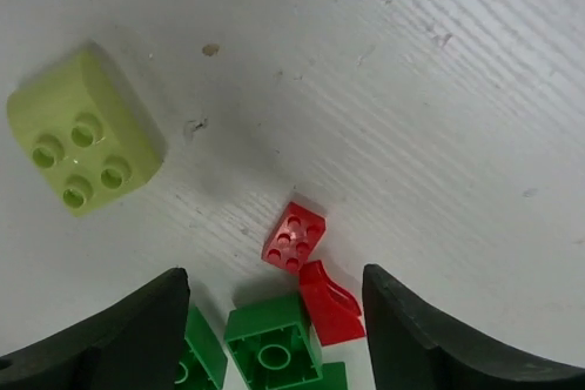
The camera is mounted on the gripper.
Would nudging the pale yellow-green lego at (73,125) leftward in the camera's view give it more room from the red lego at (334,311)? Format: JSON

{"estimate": "yes"}

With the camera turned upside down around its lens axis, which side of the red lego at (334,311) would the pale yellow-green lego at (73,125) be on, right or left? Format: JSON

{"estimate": "right"}

